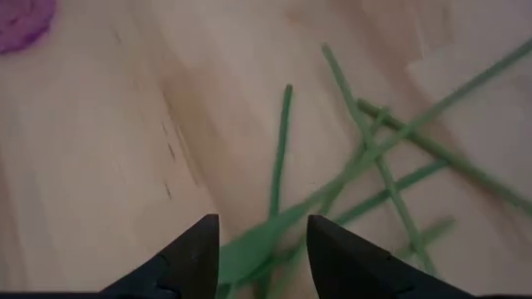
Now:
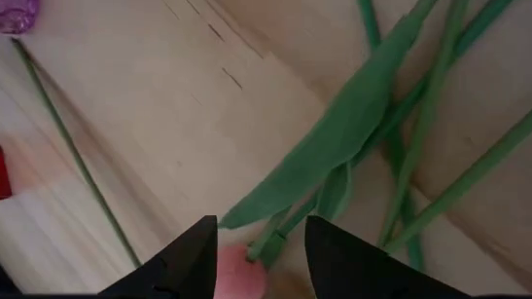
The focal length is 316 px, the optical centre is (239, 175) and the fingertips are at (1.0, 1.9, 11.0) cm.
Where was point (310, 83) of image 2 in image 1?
[223, 219]
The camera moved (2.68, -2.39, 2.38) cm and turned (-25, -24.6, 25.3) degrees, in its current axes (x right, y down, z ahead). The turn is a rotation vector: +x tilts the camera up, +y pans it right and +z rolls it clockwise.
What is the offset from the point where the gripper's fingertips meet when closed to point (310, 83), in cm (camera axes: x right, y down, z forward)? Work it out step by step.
In image 1: (223, 219)
Lens distortion: small
Corrected for the turn = (223, 219) rotated by (25, 24.6, -25.3) degrees = (354, 48)
Disparity in x = 354 - 310 = 44 px
Pixels from centre = 354 - 239 = 115 px
Depth = (focal length * move right - pixels from centre * move ahead) / disparity = (316 * 2.68 - 115 * 2.38) / 44 = (846.88 - 273.7) / 44 = 573.18 / 44 = 13.0 cm
Right of the camera = (x - centre x) * depth / focal length = (310 - 239) * 13.0 / 316 = 2.9 cm
Down from the camera = (y - centre y) * depth / focal length = (83 - 175) * 13.0 / 316 = -3.8 cm
Offset = (right, down, depth) - fingertips = (2.9, -3.8, 13.0) - (1.0, 1.9, 11.0) = (1.9, -5.7, 2.0) cm
Would closing now pinch that exact spot? no
